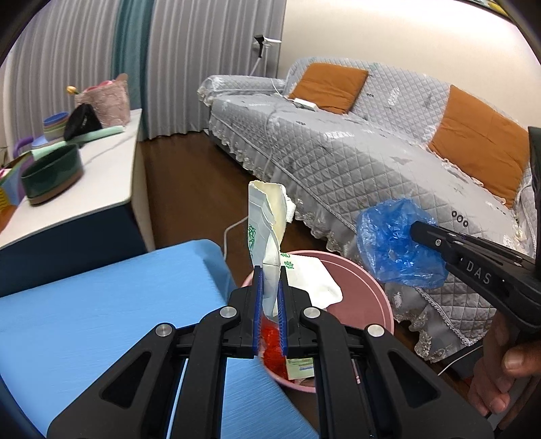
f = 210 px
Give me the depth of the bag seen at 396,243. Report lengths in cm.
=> 15.8 centimetres
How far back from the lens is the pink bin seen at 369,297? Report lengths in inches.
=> 12.9 inches
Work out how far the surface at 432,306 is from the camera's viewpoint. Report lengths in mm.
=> 382 millimetres
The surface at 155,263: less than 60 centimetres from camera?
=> Yes
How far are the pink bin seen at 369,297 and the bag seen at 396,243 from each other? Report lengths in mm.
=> 218 millimetres
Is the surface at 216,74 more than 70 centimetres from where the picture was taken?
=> Yes
